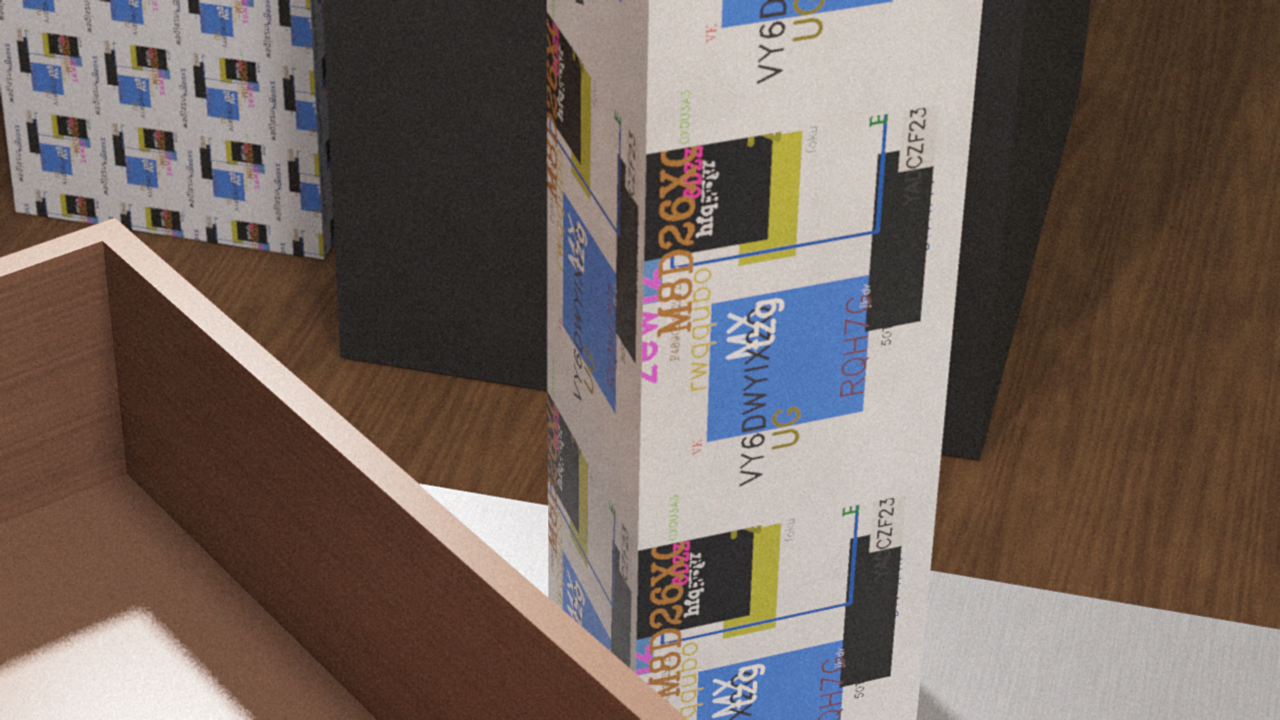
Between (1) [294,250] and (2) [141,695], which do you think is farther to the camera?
(1) [294,250]

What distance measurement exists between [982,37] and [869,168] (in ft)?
5.158

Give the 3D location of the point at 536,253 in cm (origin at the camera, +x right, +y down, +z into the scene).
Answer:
(-8.3, -8.5, 234.6)

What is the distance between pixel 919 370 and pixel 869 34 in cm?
8.6

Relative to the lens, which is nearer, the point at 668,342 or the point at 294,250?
the point at 668,342

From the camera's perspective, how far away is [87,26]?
8.219 ft

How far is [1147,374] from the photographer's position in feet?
8.070

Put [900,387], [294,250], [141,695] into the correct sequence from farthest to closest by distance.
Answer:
[294,250] → [141,695] → [900,387]

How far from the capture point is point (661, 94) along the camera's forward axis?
0.568 metres

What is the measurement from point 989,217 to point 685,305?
164.8 cm

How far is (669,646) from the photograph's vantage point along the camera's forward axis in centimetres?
64.9

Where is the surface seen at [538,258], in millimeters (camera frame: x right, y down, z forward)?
(-81, -81, 2349)

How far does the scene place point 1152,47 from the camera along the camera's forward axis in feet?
9.622

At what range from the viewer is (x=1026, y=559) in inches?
88.65

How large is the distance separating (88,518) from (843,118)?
0.262 meters

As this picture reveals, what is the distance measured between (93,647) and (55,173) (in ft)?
6.372

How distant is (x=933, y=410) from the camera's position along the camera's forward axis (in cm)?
63.7

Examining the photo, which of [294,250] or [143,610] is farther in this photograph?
[294,250]

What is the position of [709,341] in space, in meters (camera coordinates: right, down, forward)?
(0.014, -0.004, 0.606)

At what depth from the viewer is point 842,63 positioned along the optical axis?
579 millimetres

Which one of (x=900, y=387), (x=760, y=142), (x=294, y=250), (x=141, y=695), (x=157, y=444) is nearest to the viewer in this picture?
(x=760, y=142)

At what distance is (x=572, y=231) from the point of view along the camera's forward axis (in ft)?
2.082

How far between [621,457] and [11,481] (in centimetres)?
19.5
